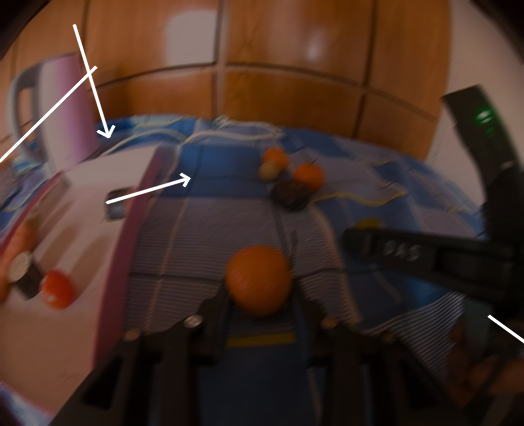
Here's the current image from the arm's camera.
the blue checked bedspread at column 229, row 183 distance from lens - 0.244 m
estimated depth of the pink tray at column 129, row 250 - 0.124 m
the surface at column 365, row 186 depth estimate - 0.282 m
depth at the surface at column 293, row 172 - 0.291 m
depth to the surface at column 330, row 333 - 0.067 m
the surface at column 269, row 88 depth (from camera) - 0.431 m
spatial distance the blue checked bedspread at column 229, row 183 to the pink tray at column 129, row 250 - 0.146 m
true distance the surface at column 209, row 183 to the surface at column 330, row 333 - 0.211 m
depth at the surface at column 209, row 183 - 0.239 m
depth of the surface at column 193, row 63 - 0.364 m
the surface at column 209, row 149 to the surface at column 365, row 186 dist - 0.243 m
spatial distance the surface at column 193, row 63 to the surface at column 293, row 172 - 0.360 m
